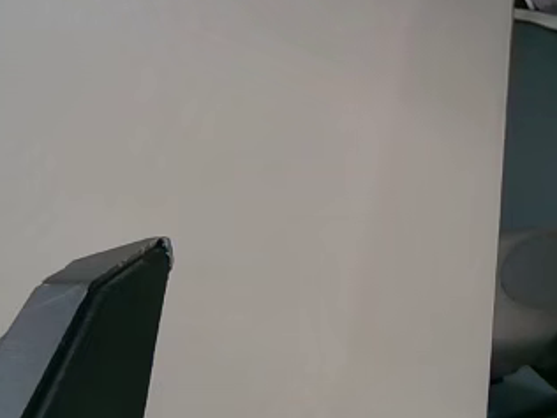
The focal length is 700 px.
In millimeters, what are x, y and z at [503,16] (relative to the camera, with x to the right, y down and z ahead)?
(107, -92, 324)

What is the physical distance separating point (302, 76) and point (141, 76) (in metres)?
0.060

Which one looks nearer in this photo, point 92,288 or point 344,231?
point 92,288

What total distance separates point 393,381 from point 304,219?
61 millimetres

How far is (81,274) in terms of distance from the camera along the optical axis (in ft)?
0.279

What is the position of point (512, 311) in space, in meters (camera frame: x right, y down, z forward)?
(0.145, 0.064, 0.420)

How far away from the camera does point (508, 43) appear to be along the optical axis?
313 mm

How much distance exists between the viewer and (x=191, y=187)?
0.231m

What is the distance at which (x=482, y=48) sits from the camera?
1.005ft

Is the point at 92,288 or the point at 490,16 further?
the point at 490,16

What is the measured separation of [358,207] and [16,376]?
18.2 centimetres

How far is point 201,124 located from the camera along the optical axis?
0.248 metres

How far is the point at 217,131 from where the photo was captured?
9.72 inches

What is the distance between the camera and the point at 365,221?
238mm

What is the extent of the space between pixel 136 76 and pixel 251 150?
0.050 m

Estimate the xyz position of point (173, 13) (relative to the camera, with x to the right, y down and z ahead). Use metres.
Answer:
(-0.040, -0.076, 0.277)

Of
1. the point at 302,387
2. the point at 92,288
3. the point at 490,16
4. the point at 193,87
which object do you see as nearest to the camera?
the point at 92,288

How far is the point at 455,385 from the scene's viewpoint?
0.209m

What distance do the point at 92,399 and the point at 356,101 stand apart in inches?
8.31

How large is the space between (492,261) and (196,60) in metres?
0.131

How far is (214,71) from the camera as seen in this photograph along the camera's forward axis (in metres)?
0.263

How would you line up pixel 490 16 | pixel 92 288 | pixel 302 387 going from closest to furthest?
pixel 92 288
pixel 302 387
pixel 490 16

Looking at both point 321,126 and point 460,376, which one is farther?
point 321,126
